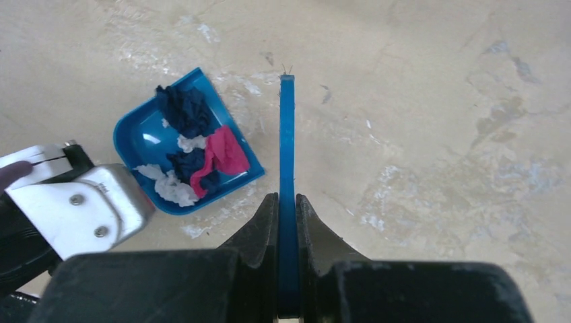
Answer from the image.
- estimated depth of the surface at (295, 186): 32.2 centimetres
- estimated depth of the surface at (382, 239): 33.4 centimetres
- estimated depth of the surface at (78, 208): 14.6 centimetres
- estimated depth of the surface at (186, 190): 28.8 centimetres
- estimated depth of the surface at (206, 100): 30.3 centimetres
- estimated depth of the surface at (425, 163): 32.3 centimetres
